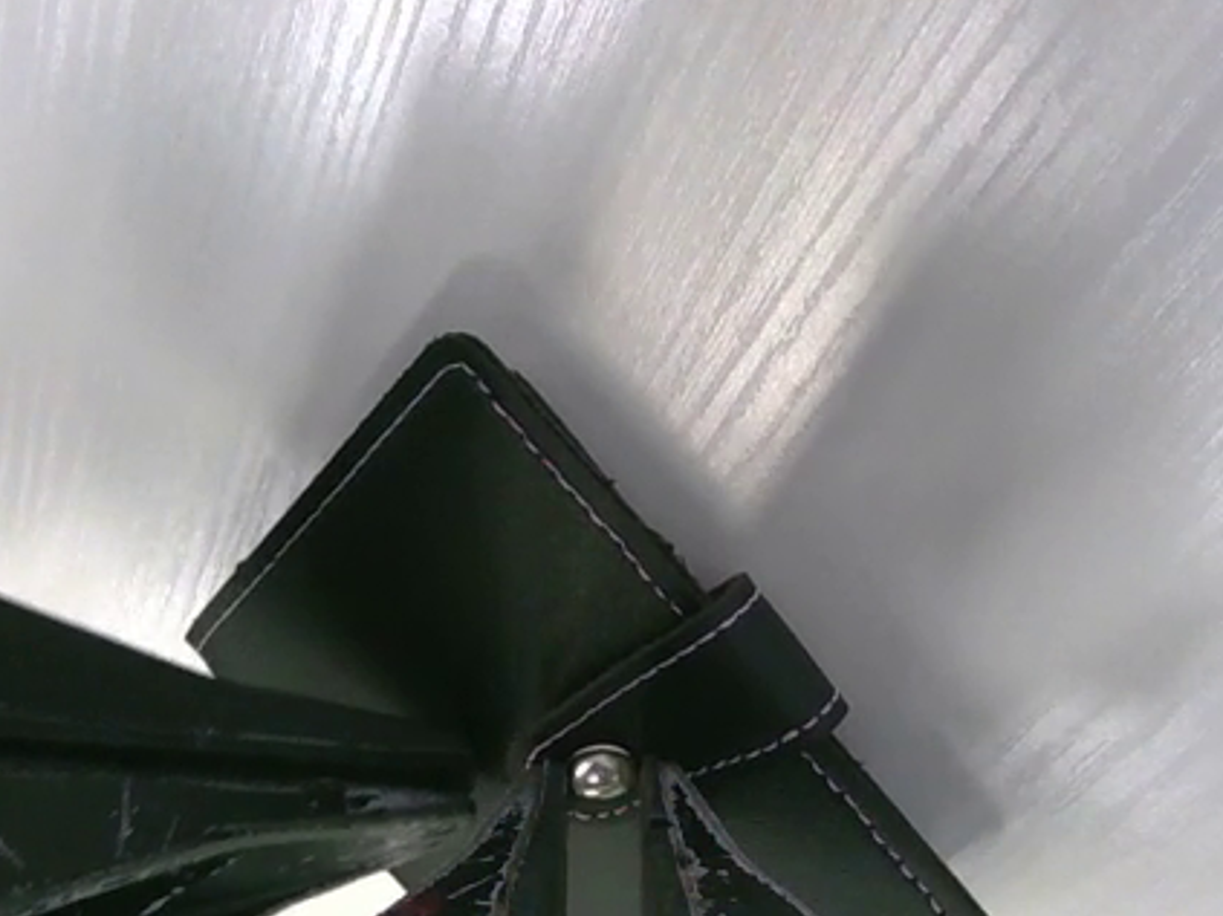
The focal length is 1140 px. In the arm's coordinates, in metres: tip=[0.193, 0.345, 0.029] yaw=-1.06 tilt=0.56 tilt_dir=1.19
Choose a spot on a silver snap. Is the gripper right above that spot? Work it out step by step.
Silver snap: pixel (597, 767)
Going straight down, the gripper lands at: (604, 784)
Error right in the picture ≈ -0.001 m
Error up in the picture ≈ 0.003 m
Picture right, in the arm's axes = (cos(yaw), sin(yaw)) = (cos(-1.06), sin(-1.06)) = (0.489, -0.872)
Picture up, in the arm's axes = (-sin(yaw), cos(yaw)) = (0.872, 0.489)
Move = error right · picture right + error up · picture up = -0.001 · (0.489, -0.872) + 0.003 · (0.872, 0.489) = (0.002, 0.002) m
Goal = tip + move = (0.193, 0.345) + (0.002, 0.002) = (0.195, 0.347) m
Length of the move = √(0.002² + 0.002²) = 0.003 m
Lined up (within 0.02 m)? 0.003 < 0.02, so yes
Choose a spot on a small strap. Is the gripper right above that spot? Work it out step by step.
Small strap: pixel (727, 692)
Going straight down, the gripper lands at: (604, 784)
Error right in the picture ≈ 0.015 m
Error up in the picture ≈ 0.016 m
Picture right, in the arm's axes = (cos(yaw), sin(yaw)) = (cos(-1.06), sin(-1.06)) = (0.489, -0.872)
Picture up, in the arm's axes = (-sin(yaw), cos(yaw)) = (0.872, 0.489)
Move = error right · picture right + error up · picture up = 0.015 · (0.489, -0.872) + 0.016 · (0.872, 0.489) = (0.021, -0.005) m
Goal = tip + move = (0.193, 0.345) + (0.021, -0.005) = (0.214, 0.340) m
Length of the move = √(0.021² + (-0.005)²) = 0.022 m
Lined up (within 0.02 m)? 0.022 ≥ 0.02, so no
